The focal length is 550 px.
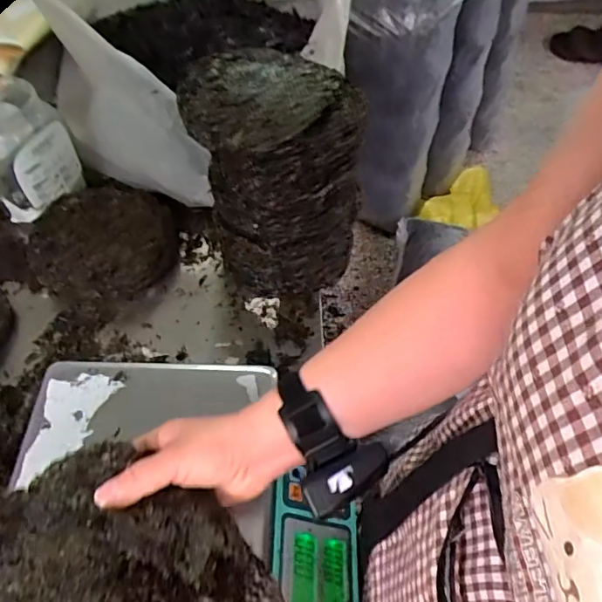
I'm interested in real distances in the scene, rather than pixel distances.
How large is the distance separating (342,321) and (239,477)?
1181 millimetres

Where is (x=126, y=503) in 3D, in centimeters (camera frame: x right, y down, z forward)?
(-12.5, 14.5, 39.2)

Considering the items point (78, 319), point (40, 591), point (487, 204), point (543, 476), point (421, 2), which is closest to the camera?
point (543, 476)

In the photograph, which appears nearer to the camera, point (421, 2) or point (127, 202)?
point (127, 202)

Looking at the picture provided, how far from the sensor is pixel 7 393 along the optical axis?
0.732 m

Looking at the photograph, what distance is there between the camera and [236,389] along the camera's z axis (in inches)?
21.76

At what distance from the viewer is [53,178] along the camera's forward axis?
86.3cm

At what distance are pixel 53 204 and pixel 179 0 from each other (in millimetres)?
574

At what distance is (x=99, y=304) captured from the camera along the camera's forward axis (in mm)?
821

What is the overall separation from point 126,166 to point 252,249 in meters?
0.315

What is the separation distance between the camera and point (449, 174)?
5.761ft

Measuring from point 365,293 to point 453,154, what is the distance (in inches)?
20.13

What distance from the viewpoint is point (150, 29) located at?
1.076 m

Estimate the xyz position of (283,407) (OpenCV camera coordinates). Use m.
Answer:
(-0.013, 0.081, 0.418)

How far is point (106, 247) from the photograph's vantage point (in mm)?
828

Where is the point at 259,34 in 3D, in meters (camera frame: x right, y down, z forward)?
(-0.083, -0.535, 1.102)

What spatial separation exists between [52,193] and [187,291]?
26.8 cm

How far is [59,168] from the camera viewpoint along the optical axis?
86.4 cm

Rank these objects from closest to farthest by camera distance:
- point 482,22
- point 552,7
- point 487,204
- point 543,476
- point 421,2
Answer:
point 543,476, point 421,2, point 482,22, point 487,204, point 552,7

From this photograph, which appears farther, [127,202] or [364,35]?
[364,35]

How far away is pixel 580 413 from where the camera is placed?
193 mm

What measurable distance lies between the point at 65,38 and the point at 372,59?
63.2 centimetres

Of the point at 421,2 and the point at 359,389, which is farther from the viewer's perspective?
the point at 421,2
